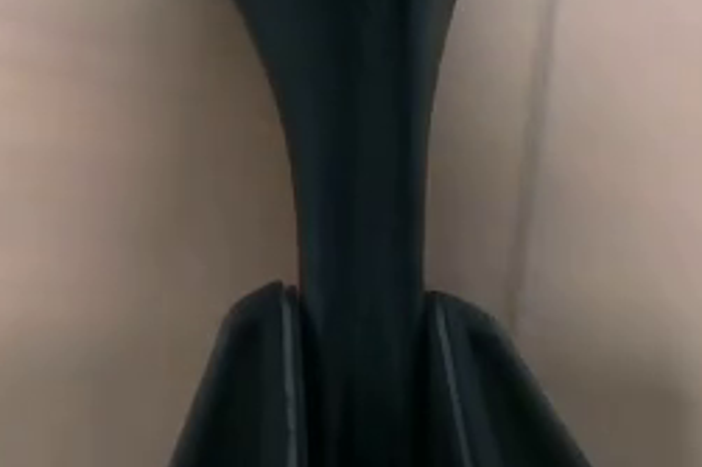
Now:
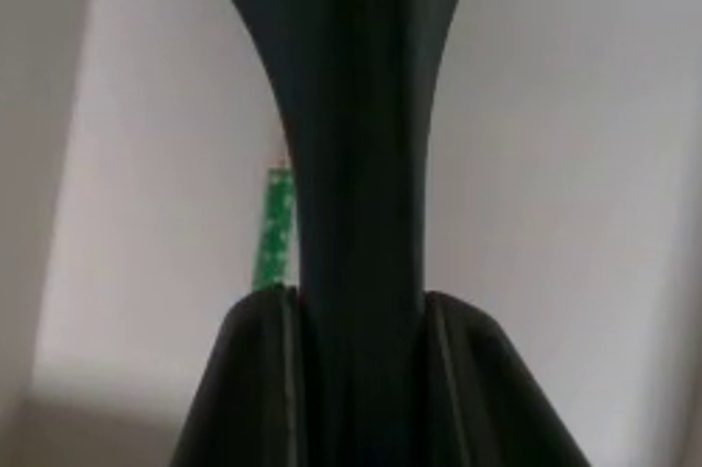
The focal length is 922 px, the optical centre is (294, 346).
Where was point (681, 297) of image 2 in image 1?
out of view
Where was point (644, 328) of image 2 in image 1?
out of view
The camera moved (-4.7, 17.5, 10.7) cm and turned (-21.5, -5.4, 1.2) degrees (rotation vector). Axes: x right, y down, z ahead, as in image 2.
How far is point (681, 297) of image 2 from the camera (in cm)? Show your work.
In image 1: out of view, so can't triangulate
Depth: about 46.3 cm
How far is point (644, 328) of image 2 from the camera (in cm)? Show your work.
In image 1: out of view, so can't triangulate
Depth: about 46.6 cm
